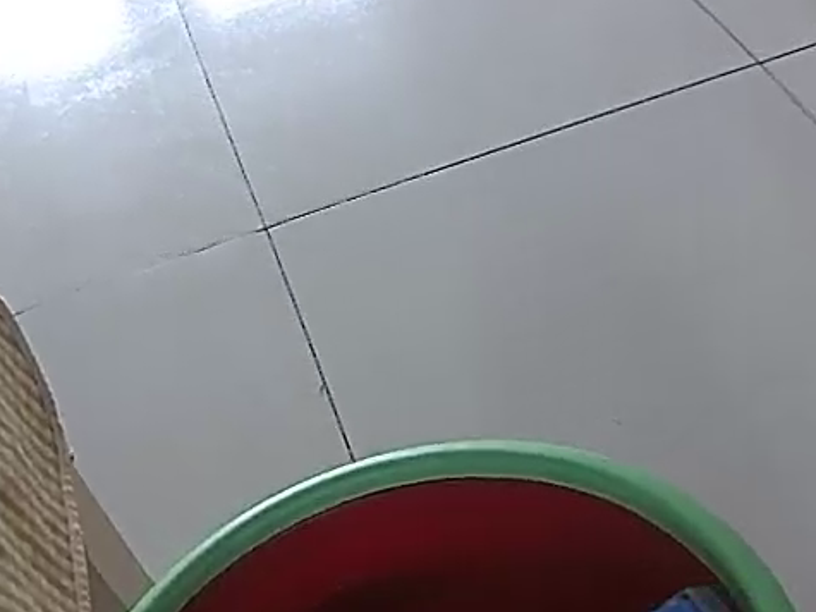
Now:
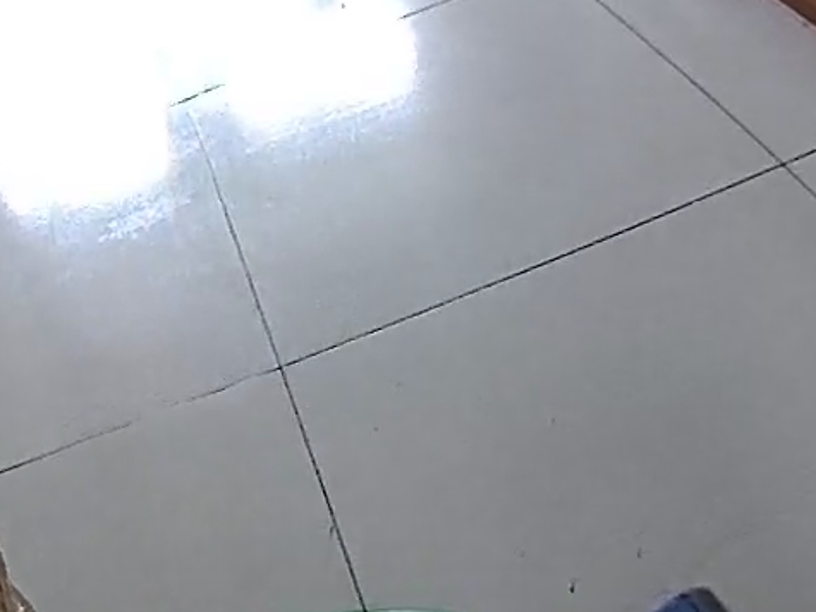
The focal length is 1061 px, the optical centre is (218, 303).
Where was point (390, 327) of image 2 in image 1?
[375, 193]
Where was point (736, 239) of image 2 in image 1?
[714, 130]
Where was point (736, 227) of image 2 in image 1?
[714, 119]
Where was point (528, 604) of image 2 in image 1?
hidden
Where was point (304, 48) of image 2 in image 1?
out of view
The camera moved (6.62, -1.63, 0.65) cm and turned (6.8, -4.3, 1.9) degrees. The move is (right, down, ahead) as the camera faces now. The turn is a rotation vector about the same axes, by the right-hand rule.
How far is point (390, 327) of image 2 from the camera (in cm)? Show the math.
Same point in image 1: (375, 193)
Lens distortion: small
Without the rotation = (375, 193) rotated by (-6.8, 4.3, -1.9) degrees = (455, 312)
Parallax in x = 455 − 390 = 65 px
Pixels from centre = 455 − 218 = 237 px
Depth = (focal length × move right − pixels from centre × move ahead) ÷ parallax = (1061 × 6.62 − 237 × 0.65) ÷ 65 = (7023.82 − 154.05) ÷ 65 = 6869.77 ÷ 65 = 105.7 cm
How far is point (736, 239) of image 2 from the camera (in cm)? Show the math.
Same point in image 1: (714, 130)
Lens distortion: too large to triangulate
Depth ≈ 98.0 cm
